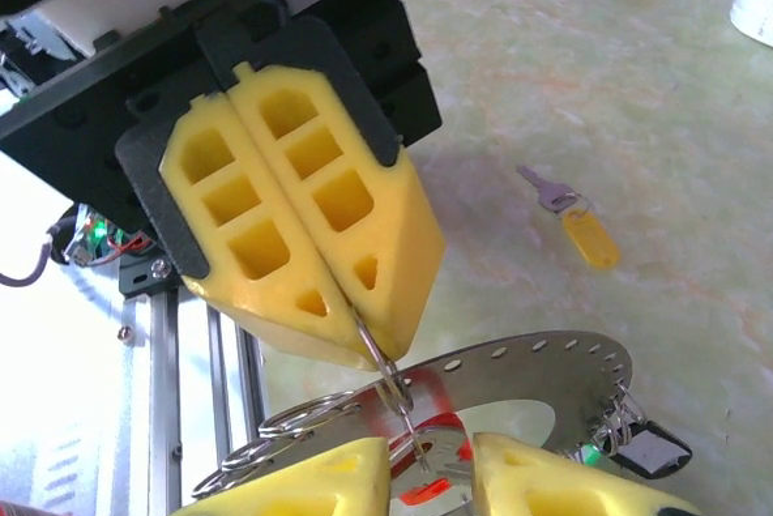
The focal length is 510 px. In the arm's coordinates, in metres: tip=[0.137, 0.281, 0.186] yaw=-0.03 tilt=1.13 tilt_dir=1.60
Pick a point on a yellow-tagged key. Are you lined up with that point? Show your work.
Yellow-tagged key: at (575, 225)
Spot straight below the gripper: below the image
Offset right in the image ~ 0.077 m
Offset up in the image ~ 0.197 m
Image right, in the arm's axes = (cos(yaw), sin(yaw)) = (cos(-0.03), sin(-0.03)) = (1.000, -0.030)
Image up, in the arm's axes = (-sin(yaw), cos(yaw)) = (0.030, 1.000)
Move = offset right * image right + offset up * image up = 0.077 * (1.000, -0.030) + 0.197 * (0.030, 1.000) = (0.083, 0.195) m
Target = tip + move = (0.137, 0.281) + (0.083, 0.195) = (0.220, 0.476) m
Distance to move = sqrt(0.083**2 + 0.195**2) = 0.212 m
Lined up (within 0.02 m)? 0.212 >= 0.02, so no
